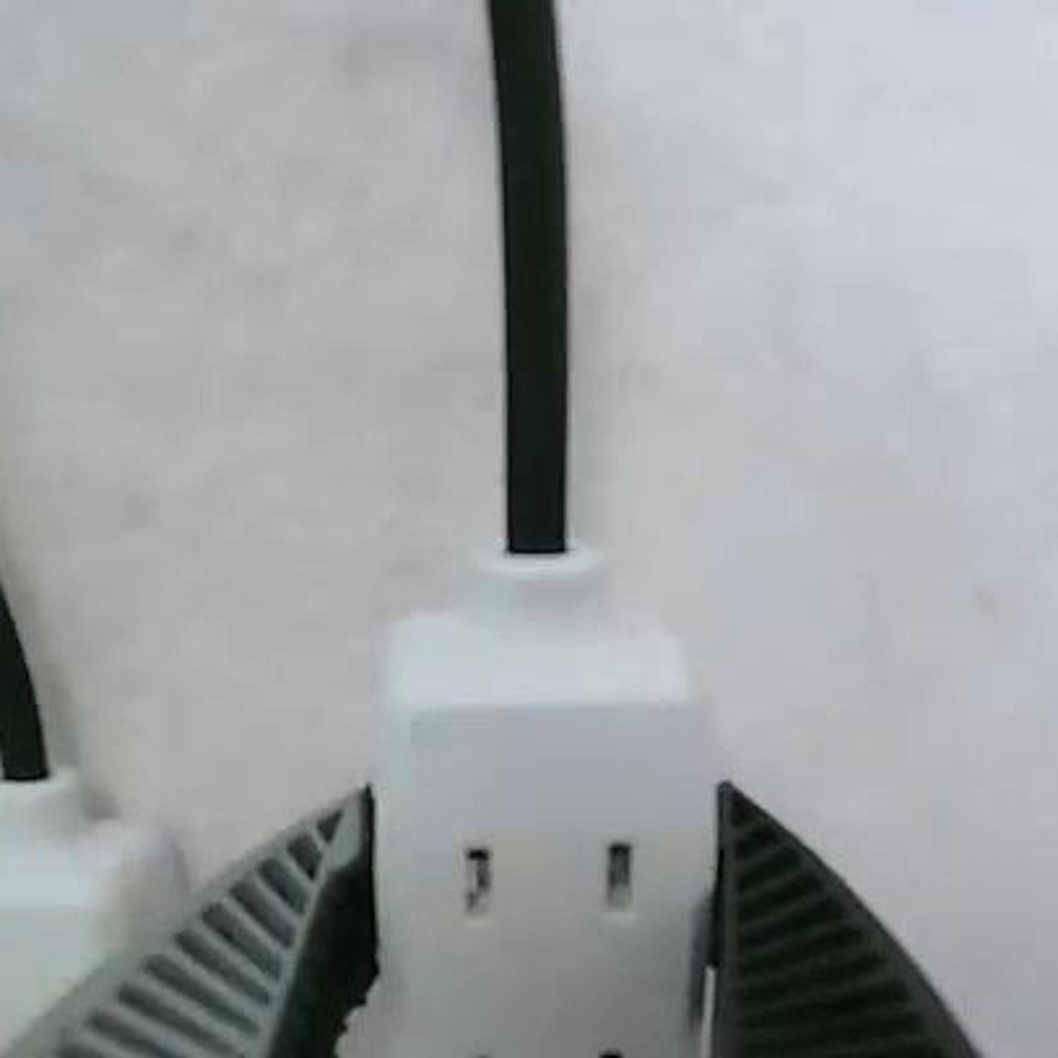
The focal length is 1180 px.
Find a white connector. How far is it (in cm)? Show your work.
Pixel: (547, 775)
Edge pixels: (378, 846), (713, 846)
Apparent size = 713 - 378 = 335 px
Real size ~ 3.1 cm
Distance = focal length * real size / apparent size = 1180 * 3.1 / 335 = 10.9 cm
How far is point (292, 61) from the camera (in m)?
0.115
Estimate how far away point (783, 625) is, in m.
0.127
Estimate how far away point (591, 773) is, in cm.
10.8
